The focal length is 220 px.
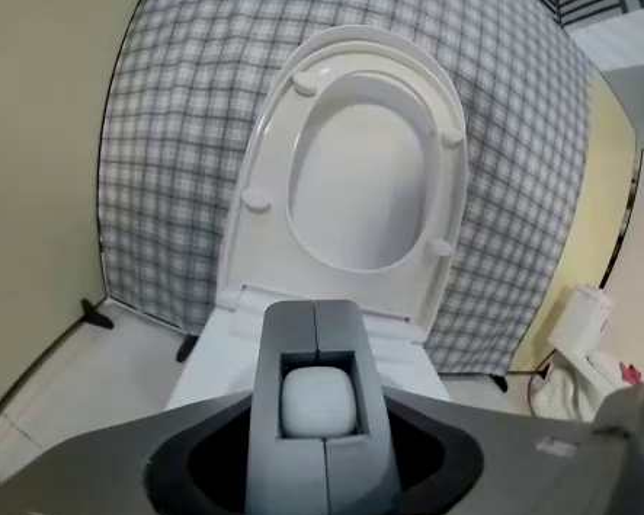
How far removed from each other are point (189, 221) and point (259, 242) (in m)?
0.416

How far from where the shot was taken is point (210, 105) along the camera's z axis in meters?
0.496

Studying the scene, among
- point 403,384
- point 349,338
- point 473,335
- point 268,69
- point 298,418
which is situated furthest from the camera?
point 473,335

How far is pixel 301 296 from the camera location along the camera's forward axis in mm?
340

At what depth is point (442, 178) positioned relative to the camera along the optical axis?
32.1 cm

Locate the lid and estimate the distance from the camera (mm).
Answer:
(358, 172), 363 mm

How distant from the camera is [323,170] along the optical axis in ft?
1.162

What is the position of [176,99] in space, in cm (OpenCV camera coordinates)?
(-41.6, -47.6, 49.2)

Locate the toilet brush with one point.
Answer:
(317,396)

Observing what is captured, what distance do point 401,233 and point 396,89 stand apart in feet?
0.801

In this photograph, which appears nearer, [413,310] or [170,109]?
[413,310]

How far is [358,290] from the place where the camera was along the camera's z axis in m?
0.345

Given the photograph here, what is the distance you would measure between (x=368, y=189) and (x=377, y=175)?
3.0cm

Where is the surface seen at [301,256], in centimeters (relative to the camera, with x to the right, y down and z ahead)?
(-3.0, -0.1, 32.1)

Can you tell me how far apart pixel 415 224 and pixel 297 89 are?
29.1cm

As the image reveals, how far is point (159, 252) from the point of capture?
0.616 metres

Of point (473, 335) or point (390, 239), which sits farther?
point (473, 335)

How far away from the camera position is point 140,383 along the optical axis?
47.7 centimetres

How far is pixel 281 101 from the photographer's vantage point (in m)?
0.280
